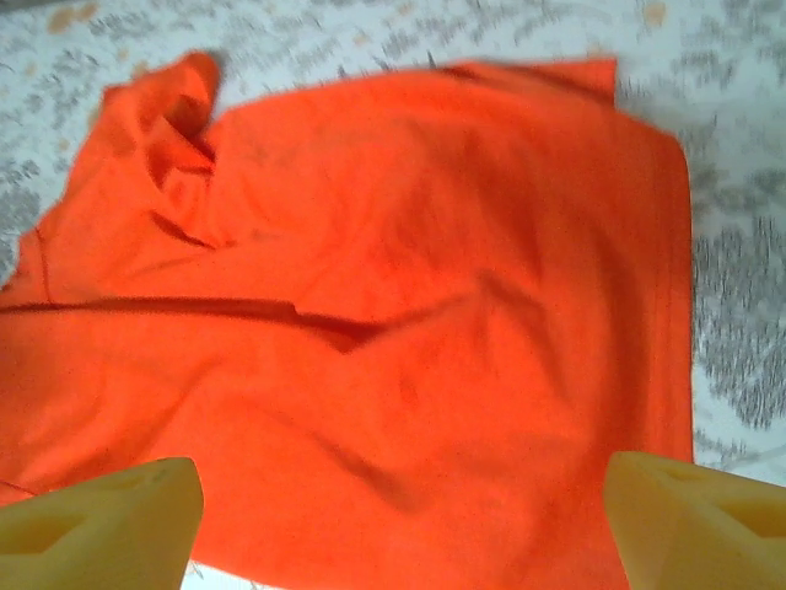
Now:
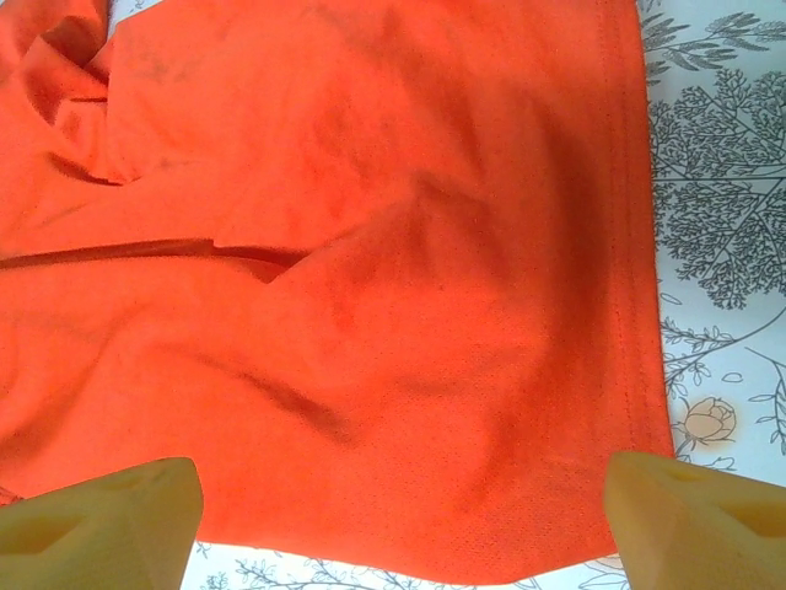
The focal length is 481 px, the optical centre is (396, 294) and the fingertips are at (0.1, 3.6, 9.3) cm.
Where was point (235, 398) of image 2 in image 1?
[302, 455]
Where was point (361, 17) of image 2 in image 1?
[446, 135]
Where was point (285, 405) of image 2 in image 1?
[349, 466]
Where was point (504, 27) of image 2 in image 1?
[570, 160]
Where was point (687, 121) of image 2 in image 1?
[724, 256]
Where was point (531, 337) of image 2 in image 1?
[576, 432]
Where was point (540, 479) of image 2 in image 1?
[578, 564]
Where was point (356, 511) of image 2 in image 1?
[408, 574]
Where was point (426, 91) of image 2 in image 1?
[498, 205]
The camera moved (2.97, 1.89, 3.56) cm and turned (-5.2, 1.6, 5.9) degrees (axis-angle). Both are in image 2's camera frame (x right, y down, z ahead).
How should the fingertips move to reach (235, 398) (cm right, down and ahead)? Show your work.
In image 1: (302, 455)
Lens distortion: small
Corrected for the turn = (302, 455) rotated by (5.2, -1.6, -5.9) degrees = (305, 418)
Disparity in x = 305 - 235 = 70 px
Pixels from centre = 305 - 396 = -91 px
Depth = (focal length × move right - pixels from centre × move ahead) / disparity = (481 × 2.97 - (-91) × 3.56) / 70 = (1428.57 - (-323.96)) / 70 = 1752.53 / 70 = 25.0 cm
Right of the camera = (x - centre x) × depth / focal length = (235 - 396) × 25.0 / 481 = -8.4 cm
Down from the camera = (y - centre y) × depth / focal length = (398 - 294) × 25.0 / 481 = 5.4 cm
From the fingertips = (right, down, depth) - fingertips = (-8.4, 5.4, 25.0) - (0.1, 3.6, 9.3) = (-8.5, 1.8, 15.7) cm
Between the fingers? no
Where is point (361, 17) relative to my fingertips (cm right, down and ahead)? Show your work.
In image 1: (446, 135)
Lens distortion: small
Corrected for the turn = (446, 135) rotated by (5.2, -1.6, -5.9) degrees = (415, 82)
Disparity in y = 82 - 17 = 65 px
Pixels from centre = 82 - 294 = -212 px
Depth = (focal length × move down - pixels from centre × move ahead) / disparity = (481 × 1.89 - (-212) × 3.56) / 65 = (909.09 - (-754.72)) / 65 = 1663.81 / 65 = 25.6 cm
Right of the camera = (x - centre x) × depth / focal length = (361 - 396) × 25.6 / 481 = -1.9 cm
Down from the camera = (y - centre y) × depth / focal length = (17 - 294) × 25.6 / 481 = -14.7 cm
From the fingertips = (right, down, depth) - fingertips = (-1.9, -14.7, 25.6) - (0.1, 3.6, 9.3) = (-2.0, -18.3, 16.3) cm
Between the fingers? no
